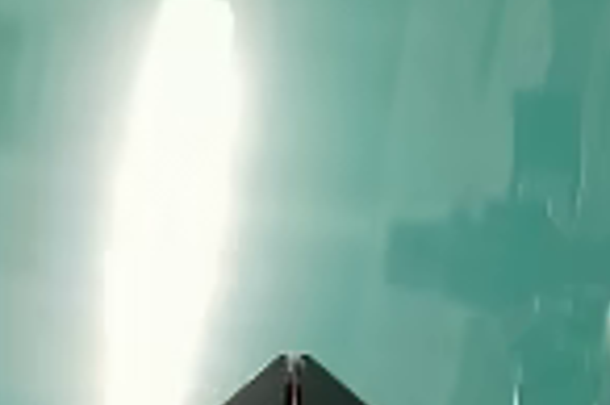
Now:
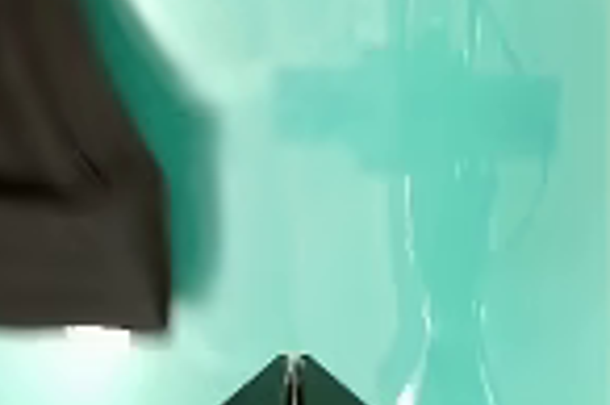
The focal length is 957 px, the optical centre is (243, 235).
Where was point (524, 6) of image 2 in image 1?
out of view
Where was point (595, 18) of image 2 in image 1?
out of view
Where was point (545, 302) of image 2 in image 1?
out of view
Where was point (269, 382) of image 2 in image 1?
on the gripper
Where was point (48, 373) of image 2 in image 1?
out of view
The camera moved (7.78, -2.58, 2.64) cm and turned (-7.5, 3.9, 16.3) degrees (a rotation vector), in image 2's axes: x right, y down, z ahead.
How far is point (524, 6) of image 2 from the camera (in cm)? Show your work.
In image 1: out of view, so can't triangulate
Depth ≈ 25.8 cm
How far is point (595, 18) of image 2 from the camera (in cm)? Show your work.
In image 1: out of view, so can't triangulate
Depth ≈ 25.7 cm
